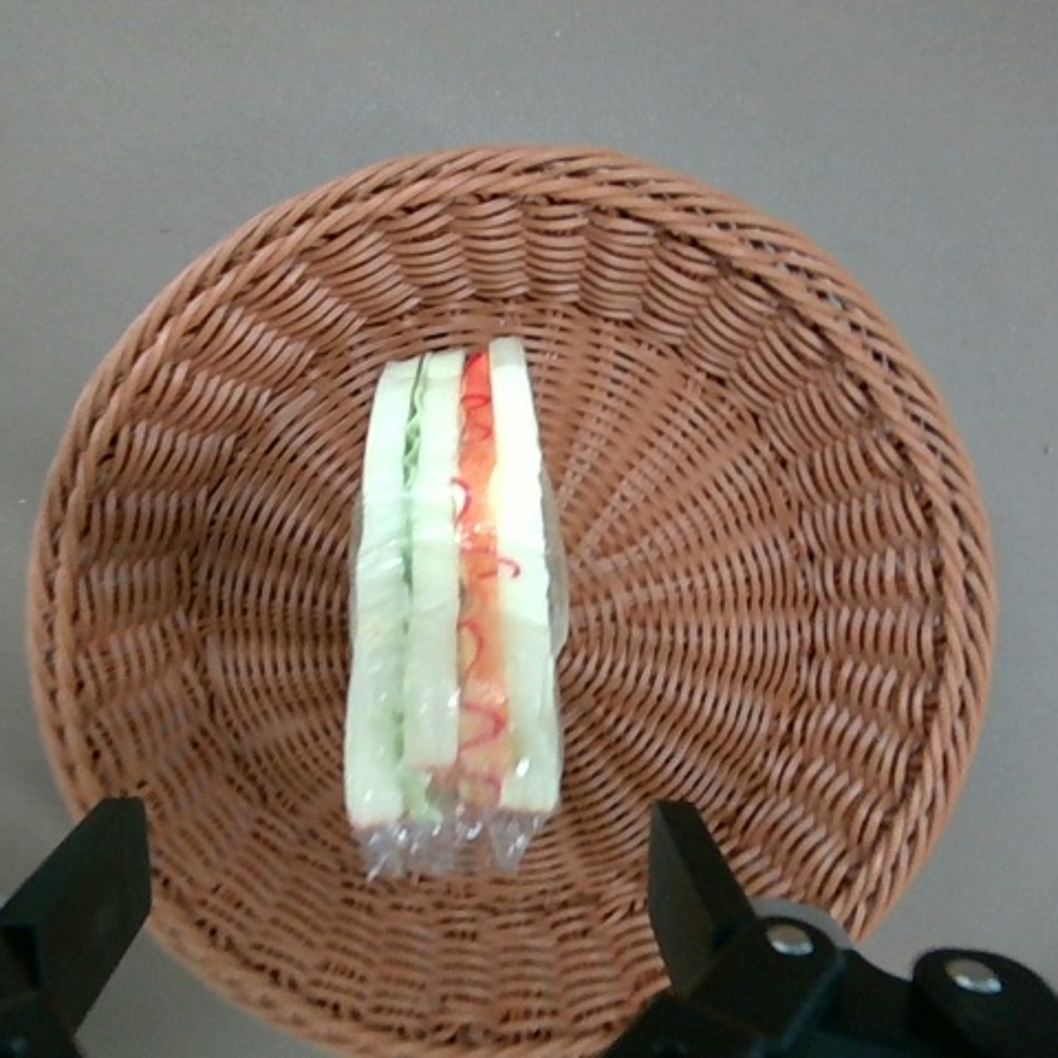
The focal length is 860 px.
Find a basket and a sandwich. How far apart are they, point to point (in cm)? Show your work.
Basket: at (750, 571), depth ≈ 29.5 cm
Sandwich: at (452, 598), depth ≈ 21.3 cm
Gap in the image plane ≈ 10.1 cm
Depth gap = 29.5 - 21.3 = 8.2 cm
Total distance = √(gap in the image plane² + depth gap²) = √(10.1² + 8.2²) = 13.0 cm
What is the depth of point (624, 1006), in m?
0.285
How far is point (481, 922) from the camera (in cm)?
31.1
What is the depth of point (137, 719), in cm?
28.5
